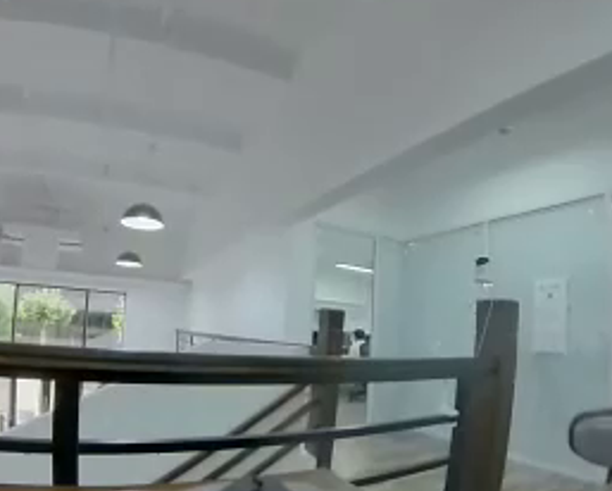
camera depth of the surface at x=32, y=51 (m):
3.07
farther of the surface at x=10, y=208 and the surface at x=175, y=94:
surface at x=10, y=208
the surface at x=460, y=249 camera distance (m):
4.21
